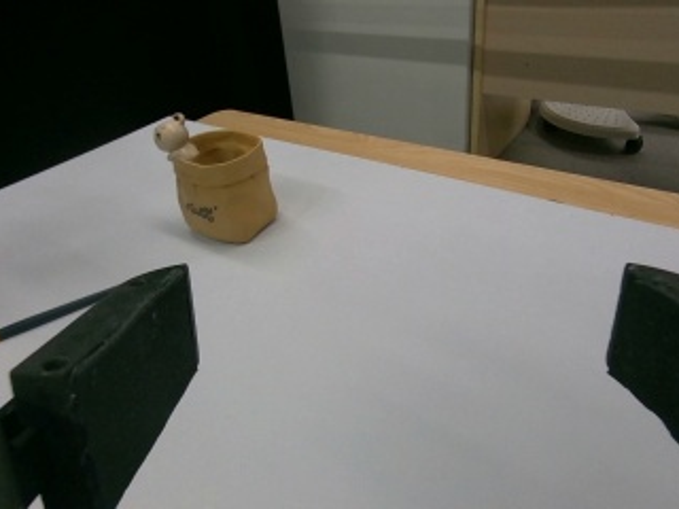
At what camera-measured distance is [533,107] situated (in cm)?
196.9

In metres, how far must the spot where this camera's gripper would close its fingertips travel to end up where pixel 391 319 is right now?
0.199

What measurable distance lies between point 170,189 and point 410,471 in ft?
1.284

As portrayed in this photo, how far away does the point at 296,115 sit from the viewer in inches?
69.26

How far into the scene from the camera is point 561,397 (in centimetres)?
24.4

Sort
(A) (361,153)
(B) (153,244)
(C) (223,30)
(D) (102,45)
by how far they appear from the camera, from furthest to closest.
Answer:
(C) (223,30) → (D) (102,45) → (A) (361,153) → (B) (153,244)

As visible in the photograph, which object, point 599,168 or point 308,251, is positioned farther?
point 599,168

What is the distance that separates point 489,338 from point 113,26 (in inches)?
47.21

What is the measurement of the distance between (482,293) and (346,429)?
0.446 feet

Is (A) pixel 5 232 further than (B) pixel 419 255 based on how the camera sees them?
Yes

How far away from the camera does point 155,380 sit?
78 mm

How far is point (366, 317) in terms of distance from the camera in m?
0.312

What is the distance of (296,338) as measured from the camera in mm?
304

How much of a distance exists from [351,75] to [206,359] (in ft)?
4.769

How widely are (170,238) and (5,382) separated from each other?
0.165m

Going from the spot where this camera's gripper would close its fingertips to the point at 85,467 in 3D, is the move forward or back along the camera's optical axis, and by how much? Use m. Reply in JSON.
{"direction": "back", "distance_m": 0.050}

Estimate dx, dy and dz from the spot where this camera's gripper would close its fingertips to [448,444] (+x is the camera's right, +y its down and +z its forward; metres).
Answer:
(0.042, 0.089, 0.120)

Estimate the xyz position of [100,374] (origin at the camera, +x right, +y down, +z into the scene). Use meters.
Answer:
(-0.033, 0.016, 0.064)

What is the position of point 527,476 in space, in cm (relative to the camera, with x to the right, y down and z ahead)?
(8.9, 10.5, 21.3)

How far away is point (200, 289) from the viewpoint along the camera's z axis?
14.08 inches

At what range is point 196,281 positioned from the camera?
1.203 feet

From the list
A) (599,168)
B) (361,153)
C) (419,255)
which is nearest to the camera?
(419,255)

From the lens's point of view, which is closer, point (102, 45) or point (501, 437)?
point (501, 437)

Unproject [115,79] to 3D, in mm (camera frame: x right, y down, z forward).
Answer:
(-548, -430, 1150)

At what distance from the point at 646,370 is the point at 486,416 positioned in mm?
170

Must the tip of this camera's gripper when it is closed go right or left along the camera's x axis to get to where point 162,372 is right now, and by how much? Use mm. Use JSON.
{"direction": "left", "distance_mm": 44}

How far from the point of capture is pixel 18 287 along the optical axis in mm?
387
